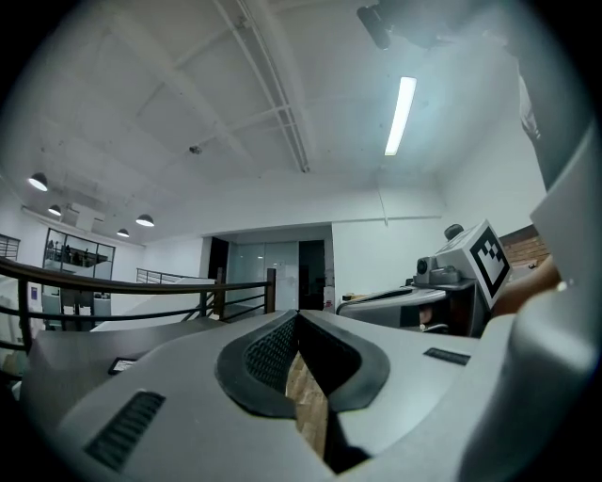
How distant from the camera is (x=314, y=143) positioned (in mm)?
2393

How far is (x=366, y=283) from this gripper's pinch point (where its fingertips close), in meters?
2.647

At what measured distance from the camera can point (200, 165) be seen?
286.5 cm

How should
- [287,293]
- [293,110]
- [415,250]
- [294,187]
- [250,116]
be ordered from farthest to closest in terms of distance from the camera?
[287,293], [294,187], [415,250], [250,116], [293,110]

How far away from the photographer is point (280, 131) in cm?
220.7

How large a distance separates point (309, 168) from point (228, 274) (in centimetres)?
458.5

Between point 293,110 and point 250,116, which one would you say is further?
point 250,116

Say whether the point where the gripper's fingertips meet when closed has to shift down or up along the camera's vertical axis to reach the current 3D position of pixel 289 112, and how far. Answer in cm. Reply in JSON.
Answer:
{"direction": "up", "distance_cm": 197.8}

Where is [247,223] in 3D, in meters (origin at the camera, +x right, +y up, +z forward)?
(-1.156, 0.410, 3.177)

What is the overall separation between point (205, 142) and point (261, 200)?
177.6 cm

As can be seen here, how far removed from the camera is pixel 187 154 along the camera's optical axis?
2.460 m

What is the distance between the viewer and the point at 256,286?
7.401 ft

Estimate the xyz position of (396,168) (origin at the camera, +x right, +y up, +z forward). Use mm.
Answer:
(2242, 1664, 2628)

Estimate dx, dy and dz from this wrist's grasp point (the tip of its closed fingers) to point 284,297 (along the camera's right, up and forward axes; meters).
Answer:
(-0.466, -1.930, 4.626)

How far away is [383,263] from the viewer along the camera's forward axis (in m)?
2.351

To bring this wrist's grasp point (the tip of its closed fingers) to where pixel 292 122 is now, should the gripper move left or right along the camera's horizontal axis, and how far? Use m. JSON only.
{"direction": "left", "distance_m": 0.096}

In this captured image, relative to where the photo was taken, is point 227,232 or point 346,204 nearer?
point 346,204

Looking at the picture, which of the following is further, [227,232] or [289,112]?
[227,232]

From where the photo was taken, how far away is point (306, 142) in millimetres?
2288

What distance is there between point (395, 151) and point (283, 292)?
15.938 ft

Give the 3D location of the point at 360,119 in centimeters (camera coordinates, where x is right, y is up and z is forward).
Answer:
(103.7, 201.2, 178.9)

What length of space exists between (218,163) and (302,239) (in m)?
3.416

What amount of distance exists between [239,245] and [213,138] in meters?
4.089

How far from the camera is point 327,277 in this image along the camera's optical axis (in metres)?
3.779

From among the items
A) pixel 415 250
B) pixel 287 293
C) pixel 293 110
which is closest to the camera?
pixel 293 110

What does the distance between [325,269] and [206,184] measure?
177.96 inches

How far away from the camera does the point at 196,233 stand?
355.8cm
